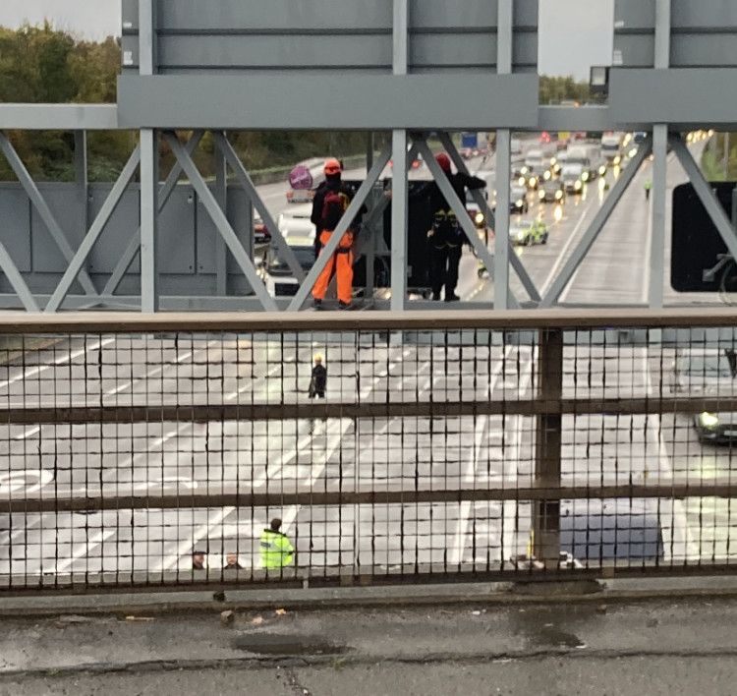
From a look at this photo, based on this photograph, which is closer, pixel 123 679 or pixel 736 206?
pixel 123 679

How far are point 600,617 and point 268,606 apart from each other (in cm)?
140

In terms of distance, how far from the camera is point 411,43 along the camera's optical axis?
16281mm

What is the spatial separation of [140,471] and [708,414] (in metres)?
29.5

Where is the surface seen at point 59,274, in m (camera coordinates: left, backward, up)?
(4.32, -20.98, 1.02)

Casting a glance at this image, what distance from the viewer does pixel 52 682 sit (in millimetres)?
5570

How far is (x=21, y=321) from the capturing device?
594 centimetres

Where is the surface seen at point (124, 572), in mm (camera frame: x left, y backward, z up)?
(1046, -6430, -962)

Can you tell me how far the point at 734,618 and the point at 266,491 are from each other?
2024mm

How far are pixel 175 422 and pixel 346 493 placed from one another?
0.77 meters

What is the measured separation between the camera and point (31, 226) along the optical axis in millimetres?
20766

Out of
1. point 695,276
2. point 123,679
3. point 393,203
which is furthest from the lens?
point 695,276

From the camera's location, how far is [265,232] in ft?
185

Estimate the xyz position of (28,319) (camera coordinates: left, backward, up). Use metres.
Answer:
(1.35, -5.98, 0.12)

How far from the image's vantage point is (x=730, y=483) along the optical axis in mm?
6441

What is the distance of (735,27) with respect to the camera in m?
15.9

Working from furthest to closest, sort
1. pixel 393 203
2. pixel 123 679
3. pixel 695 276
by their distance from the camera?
1. pixel 695 276
2. pixel 393 203
3. pixel 123 679

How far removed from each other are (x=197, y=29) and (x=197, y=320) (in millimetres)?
11084

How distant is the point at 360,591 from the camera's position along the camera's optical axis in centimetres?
656

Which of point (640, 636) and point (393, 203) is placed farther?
point (393, 203)

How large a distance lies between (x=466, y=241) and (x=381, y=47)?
375cm

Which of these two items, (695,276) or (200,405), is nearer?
(200,405)

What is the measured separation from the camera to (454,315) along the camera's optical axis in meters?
6.11
